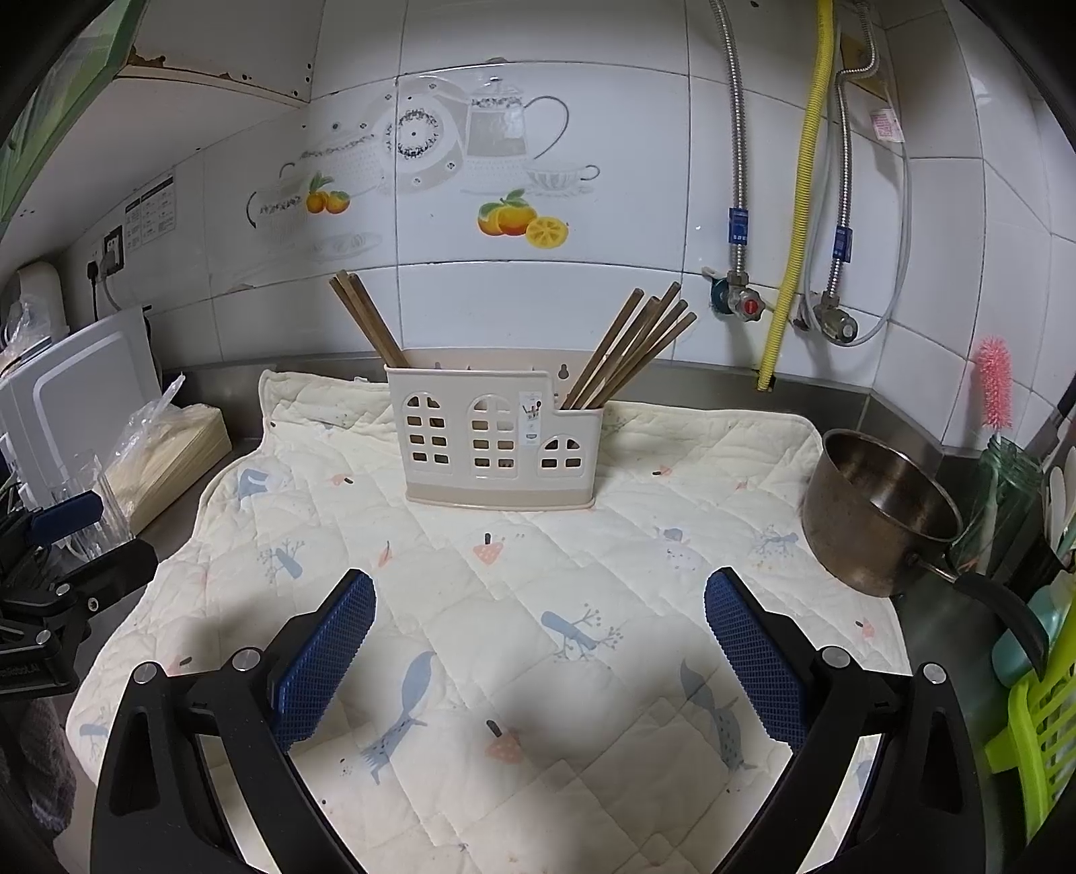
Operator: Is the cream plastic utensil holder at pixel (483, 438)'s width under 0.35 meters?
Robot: Yep.
